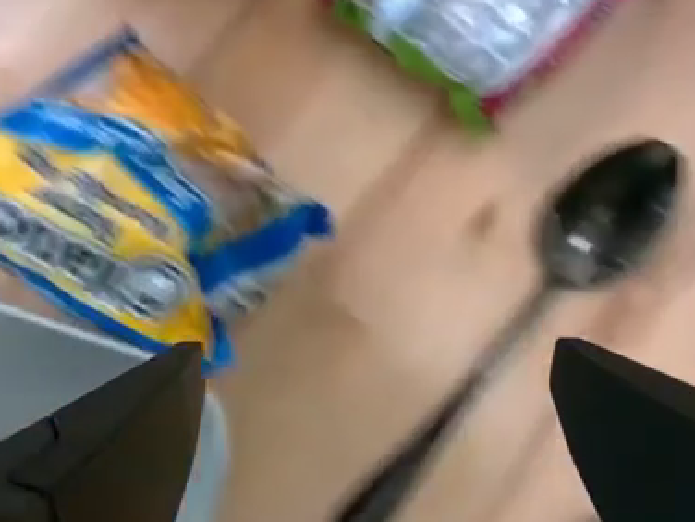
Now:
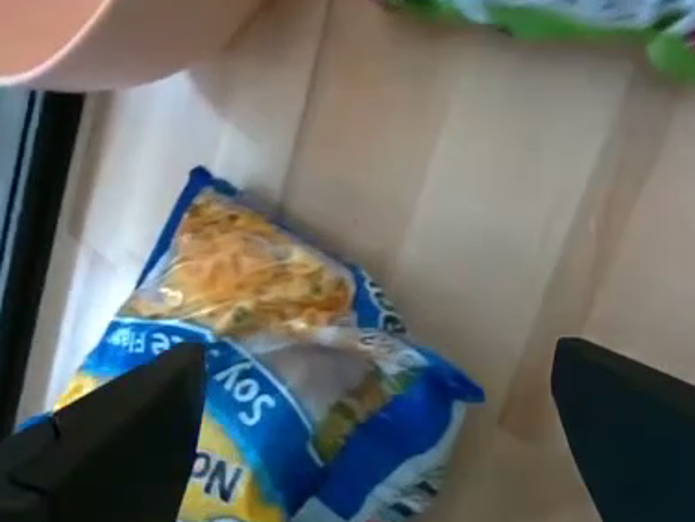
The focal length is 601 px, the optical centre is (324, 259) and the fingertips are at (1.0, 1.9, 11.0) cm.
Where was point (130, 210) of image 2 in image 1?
[12, 32]
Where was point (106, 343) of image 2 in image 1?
[34, 114]
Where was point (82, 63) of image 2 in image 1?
out of view
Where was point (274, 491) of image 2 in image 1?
[186, 252]
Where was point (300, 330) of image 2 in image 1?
[229, 159]
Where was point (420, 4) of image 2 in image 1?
[348, 11]
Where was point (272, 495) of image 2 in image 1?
[186, 254]
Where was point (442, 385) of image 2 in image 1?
[316, 219]
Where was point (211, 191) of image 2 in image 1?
[143, 50]
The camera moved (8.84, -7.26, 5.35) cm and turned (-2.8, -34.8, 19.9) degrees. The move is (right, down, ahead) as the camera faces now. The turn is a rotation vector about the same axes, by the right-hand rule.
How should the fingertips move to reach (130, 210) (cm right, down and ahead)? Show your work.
Same point in image 1: (12, 32)
Lens distortion: small
With the camera's turn undone = (12, 32) rotated by (2.8, 34.8, -19.9) degrees = (338, 78)
Disparity in x = 338 − 130 = 208 px
Pixels from centre = 338 − 324 = 14 px
Depth = (focal length × move right − pixels from centre × move ahead) / disparity = (601 × 8.84 − 14 × 5.35) / 208 = (5312.84 − 74.9) / 208 = 5237.94 / 208 = 25.2 cm
Right of the camera = (x − centre x) × depth / focal length = (130 − 324) × 25.2 / 601 = -8.1 cm
Down from the camera = (y − centre y) × depth / focal length = (210 − 259) × 25.2 / 601 = -2.1 cm
From the fingertips = (right, down, depth) − fingertips = (-8.1, -2.1, 25.2) − (1.0, 1.9, 11.0) = (-9.1, -4.0, 14.2) cm
Between the fingers? no
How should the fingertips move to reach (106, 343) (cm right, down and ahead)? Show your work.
Same point in image 1: (34, 114)
Lens distortion: small
With the camera's turn undone = (34, 114) rotated by (2.8, 34.8, -19.9) degrees = (379, 137)
Disparity in x = 379 − 106 = 273 px
Pixels from centre = 379 − 324 = 55 px
Depth = (focal length × move right − pixels from centre × move ahead) / disparity = (601 × 8.84 − 55 × 5.35) / 273 = (5312.84 − 294.25) / 273 = 5018.59 / 273 = 18.4 cm
Right of the camera = (x − centre x) × depth / focal length = (106 − 324) × 18.4 / 601 = -6.7 cm
Down from the camera = (y − centre y) × depth / focal length = (343 − 259) × 18.4 / 601 = 2.6 cm
From the fingertips = (right, down, depth) − fingertips = (-6.7, 2.6, 18.4) − (1.0, 1.9, 11.0) = (-7.7, 0.7, 7.4) cm
Between the fingers? no
